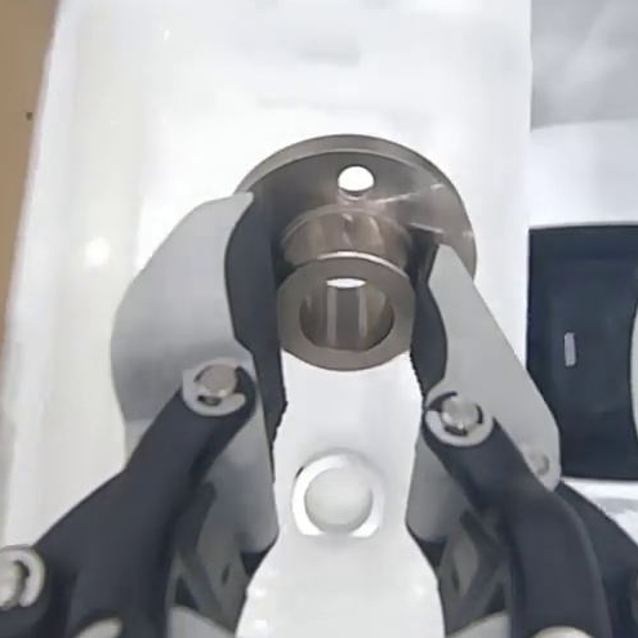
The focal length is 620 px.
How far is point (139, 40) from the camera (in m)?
0.35
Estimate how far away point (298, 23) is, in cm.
35.6
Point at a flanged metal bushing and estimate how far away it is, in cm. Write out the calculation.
Position in the image: (355, 212)
Edges: (335, 135), (394, 354)
Span in the image = √((394 − 335)² + (354 − 135)²) = 227 px
Physical span ≈ 4.6 cm
Depth = focal length × physical span / span in the image = 620 × 4.6 / 227 = 12.6 cm
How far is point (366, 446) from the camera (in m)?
0.34
